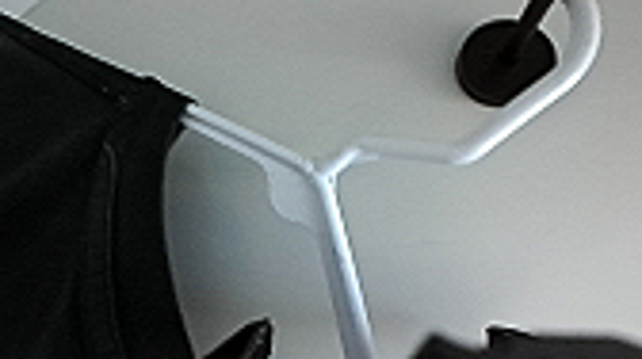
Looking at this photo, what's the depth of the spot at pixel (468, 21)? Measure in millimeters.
210 mm
